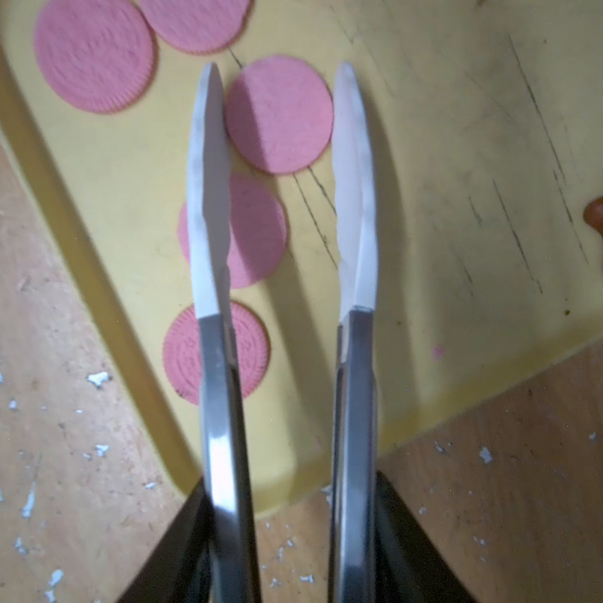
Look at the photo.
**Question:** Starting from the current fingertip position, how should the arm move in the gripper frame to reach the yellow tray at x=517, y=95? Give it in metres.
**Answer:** 0.101 m right, 0.096 m up, 0.109 m forward

